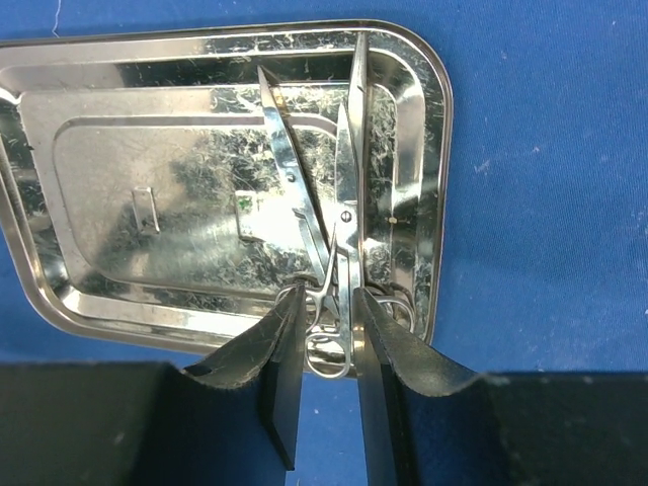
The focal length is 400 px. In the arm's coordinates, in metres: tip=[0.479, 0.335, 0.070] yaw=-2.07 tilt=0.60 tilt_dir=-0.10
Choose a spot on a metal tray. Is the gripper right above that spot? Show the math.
Metal tray: at (149, 225)
Going straight down, the gripper lands at: (354, 256)
Offset right in the image ≈ -0.114 m
Offset up in the image ≈ 0.008 m
Image right, in the arm's axes = (cos(yaw), sin(yaw)) = (cos(-2.07), sin(-2.07)) = (-0.479, -0.878)
Image up, in the arm's axes = (-sin(yaw), cos(yaw)) = (0.878, -0.479)
Move = offset right × image right + offset up × image up = -0.114 × (-0.479, -0.878) + 0.008 × (0.878, -0.479) = (0.062, 0.096) m
Goal = tip + move = (0.479, 0.335) + (0.062, 0.096) = (0.541, 0.431) m
Distance to move = √(0.062² + 0.096²) = 0.114 m
Lined up (within 0.02 m)? 0.114 ≥ 0.02, so no
